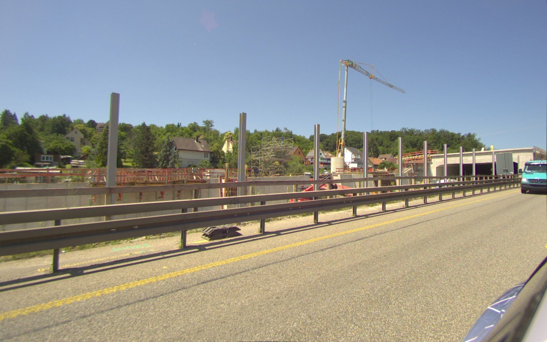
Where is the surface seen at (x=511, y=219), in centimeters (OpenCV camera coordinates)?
(745, 153, 873)

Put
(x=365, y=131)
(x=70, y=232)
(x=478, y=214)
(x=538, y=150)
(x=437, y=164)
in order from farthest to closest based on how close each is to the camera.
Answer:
1. (x=437, y=164)
2. (x=538, y=150)
3. (x=70, y=232)
4. (x=365, y=131)
5. (x=478, y=214)

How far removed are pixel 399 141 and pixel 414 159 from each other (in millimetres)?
59119

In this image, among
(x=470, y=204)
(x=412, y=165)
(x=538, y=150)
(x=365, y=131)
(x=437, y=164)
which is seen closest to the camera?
(x=470, y=204)

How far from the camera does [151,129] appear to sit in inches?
2168

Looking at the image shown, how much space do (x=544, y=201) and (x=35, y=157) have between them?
91.8 m

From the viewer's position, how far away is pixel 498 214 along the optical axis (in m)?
9.63

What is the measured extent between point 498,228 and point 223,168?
105ft

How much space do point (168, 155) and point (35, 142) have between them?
1628 inches

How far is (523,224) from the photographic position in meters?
7.87

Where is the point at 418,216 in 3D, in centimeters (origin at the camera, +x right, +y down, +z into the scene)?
(482, 152, 920)

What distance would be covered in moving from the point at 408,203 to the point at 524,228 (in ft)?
15.7

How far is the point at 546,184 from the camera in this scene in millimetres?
18486

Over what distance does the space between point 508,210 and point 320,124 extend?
28.8 feet

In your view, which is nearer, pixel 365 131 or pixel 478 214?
pixel 478 214

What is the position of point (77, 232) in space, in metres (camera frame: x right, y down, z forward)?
(-16.95, 5.49, 24.99)

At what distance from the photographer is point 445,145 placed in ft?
93.3

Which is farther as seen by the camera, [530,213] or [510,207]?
[510,207]

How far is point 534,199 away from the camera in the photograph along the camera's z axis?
14.5 meters

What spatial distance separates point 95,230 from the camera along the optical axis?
25796 millimetres

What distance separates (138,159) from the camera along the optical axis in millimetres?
55206

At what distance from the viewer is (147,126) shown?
55.1 metres

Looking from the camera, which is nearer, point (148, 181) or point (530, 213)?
point (530, 213)
